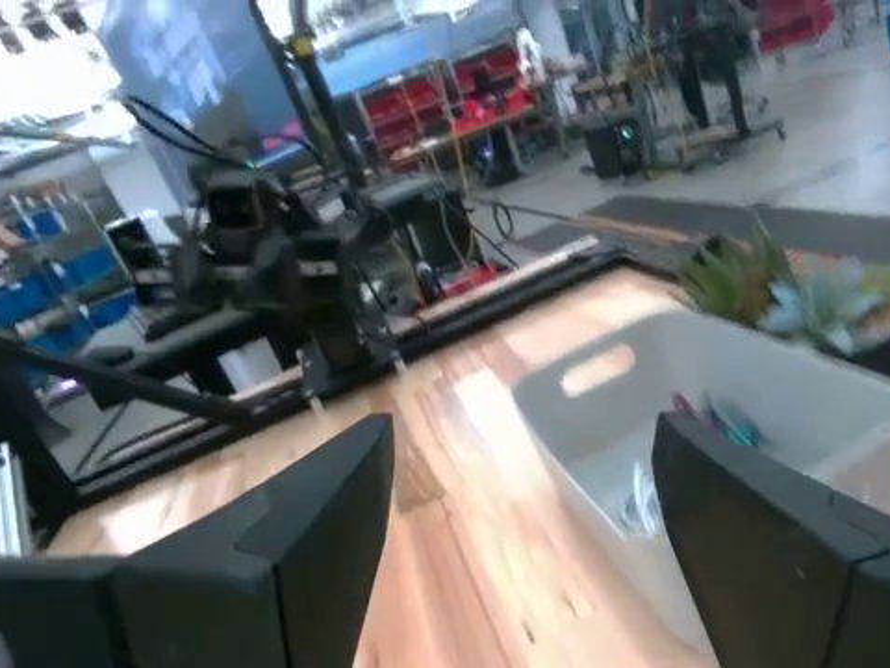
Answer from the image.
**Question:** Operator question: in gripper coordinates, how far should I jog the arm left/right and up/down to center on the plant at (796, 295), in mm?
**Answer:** Right: 185 millimeters, then down: 47 millimeters.

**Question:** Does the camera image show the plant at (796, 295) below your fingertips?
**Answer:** No.

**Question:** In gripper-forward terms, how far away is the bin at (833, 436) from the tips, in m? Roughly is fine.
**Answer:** 0.18 meters.

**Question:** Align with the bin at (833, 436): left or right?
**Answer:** Right.

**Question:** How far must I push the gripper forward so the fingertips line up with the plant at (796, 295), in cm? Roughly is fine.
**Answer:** 25 centimeters.

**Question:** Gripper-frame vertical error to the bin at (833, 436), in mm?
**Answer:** Down: 102 millimeters.

